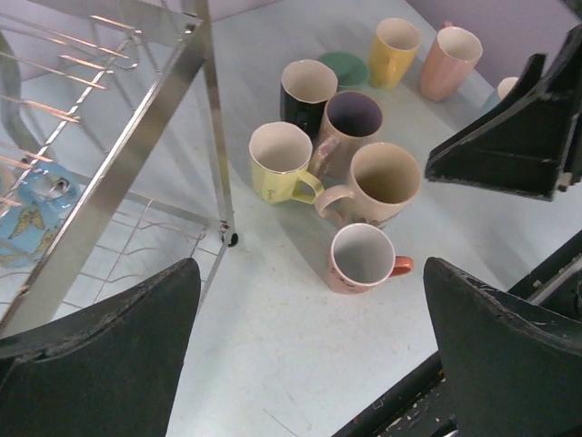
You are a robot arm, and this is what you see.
If I stand where the camera is, which way do I move my hand to go from the blue butterfly mug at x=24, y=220 to the beige patterned cup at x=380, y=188, right or left?
A: right
B: left
A
Which way would a fan aimed from the blue butterfly mug at the beige patterned cup push the air, right or left as seen by the camera?
A: left
B: right
B
